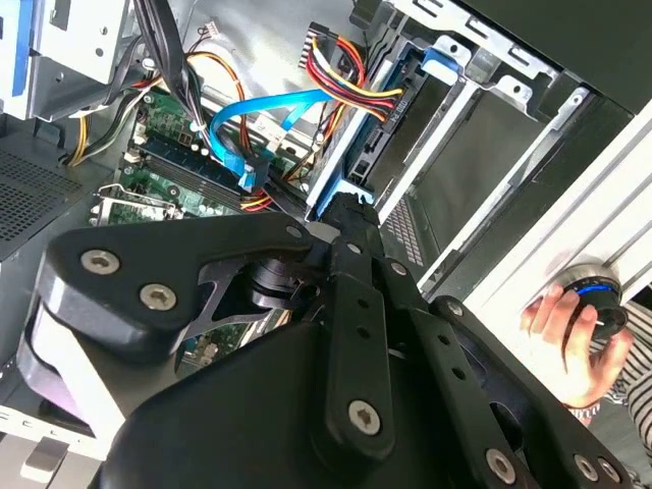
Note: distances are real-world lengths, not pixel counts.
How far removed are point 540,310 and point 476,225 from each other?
27.5cm

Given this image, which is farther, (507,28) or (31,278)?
(31,278)

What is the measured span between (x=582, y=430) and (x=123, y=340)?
97 mm

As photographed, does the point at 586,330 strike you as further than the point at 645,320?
No

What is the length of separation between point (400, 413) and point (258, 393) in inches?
1.12

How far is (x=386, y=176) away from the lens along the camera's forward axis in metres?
0.218

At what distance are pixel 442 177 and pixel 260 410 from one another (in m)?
0.296

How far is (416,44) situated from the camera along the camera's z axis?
18.5 centimetres

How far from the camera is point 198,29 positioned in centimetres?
31.6

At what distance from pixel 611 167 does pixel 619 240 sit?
0.087 metres

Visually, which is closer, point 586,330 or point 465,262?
point 465,262

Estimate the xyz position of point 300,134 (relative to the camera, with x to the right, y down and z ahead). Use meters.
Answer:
(-0.021, -0.095, 0.358)

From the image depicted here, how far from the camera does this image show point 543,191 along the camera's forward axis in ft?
0.638

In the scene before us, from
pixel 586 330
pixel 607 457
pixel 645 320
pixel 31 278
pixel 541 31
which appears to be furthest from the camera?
pixel 645 320

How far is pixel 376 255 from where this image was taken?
130 mm

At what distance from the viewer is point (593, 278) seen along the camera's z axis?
1.344 feet

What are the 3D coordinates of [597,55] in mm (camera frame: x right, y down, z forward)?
(111, -76, 163)

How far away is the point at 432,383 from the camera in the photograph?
8.2cm

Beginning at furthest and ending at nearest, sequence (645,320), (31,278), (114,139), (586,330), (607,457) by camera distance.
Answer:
1. (645,320)
2. (586,330)
3. (114,139)
4. (31,278)
5. (607,457)

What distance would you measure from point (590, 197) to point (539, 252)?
0.232 ft

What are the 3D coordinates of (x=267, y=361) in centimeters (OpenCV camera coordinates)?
(-1.0, 2.1, 7.3)

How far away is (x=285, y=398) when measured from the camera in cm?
6.8

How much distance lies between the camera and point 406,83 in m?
0.190
